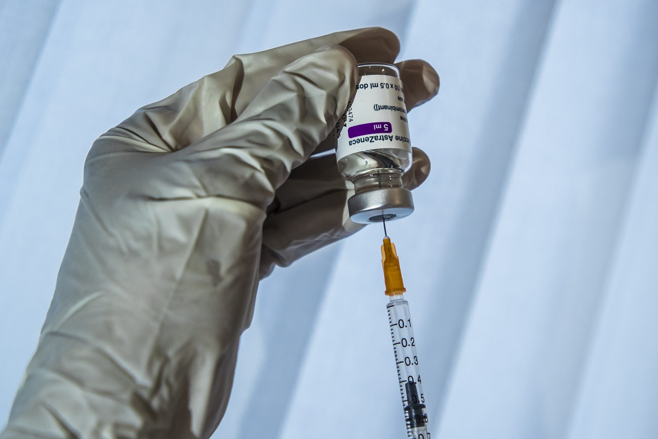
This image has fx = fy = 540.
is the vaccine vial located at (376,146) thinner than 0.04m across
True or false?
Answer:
True
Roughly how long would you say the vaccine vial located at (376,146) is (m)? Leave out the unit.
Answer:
0.048
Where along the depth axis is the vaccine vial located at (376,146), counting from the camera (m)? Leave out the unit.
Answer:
0.159
